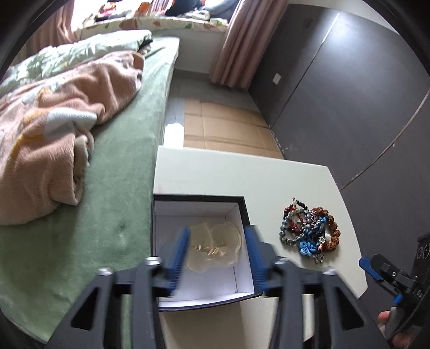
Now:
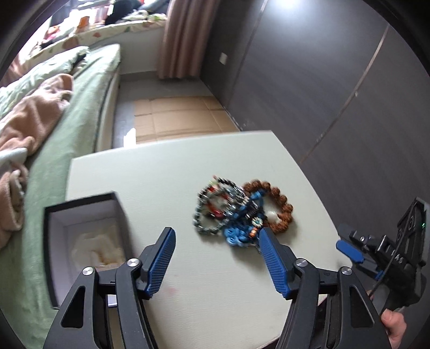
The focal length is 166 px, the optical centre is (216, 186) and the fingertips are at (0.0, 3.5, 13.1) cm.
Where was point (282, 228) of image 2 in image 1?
[333, 248]
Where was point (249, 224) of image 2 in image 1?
[315, 240]
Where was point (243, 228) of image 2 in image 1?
[312, 242]
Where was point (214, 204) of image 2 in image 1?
[293, 220]
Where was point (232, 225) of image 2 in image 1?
[305, 239]
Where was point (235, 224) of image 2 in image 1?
[307, 239]
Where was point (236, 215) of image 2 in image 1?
[310, 232]
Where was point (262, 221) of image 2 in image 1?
[324, 240]
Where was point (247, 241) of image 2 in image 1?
[315, 253]
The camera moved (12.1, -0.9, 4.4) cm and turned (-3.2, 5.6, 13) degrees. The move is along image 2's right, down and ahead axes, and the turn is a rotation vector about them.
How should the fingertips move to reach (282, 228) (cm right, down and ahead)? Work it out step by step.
In image 1: (333, 248)
Lens distortion: too large to triangulate
Estimated depth ≈ 22.6 cm
Right of the camera ≈ 9.8 cm
Down from the camera ≈ 6.3 cm
From the fingertips = (right, down, depth) - fingertips = (9.8, 6.3, 22.6) - (0.0, 3.5, 13.1) = (9.8, 2.8, 9.5) cm
Would the fingertips close on that exact spot? no
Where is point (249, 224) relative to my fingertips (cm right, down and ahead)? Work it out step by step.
In image 1: (315, 240)
Lens distortion: too large to triangulate
Estimated depth ≈ 21.4 cm
Right of the camera ≈ 4.4 cm
Down from the camera ≈ 5.0 cm
From the fingertips = (right, down, depth) - fingertips = (4.4, 5.0, 21.4) - (0.0, 3.5, 13.1) = (4.4, 1.5, 8.3) cm
Would the fingertips close on that exact spot? no
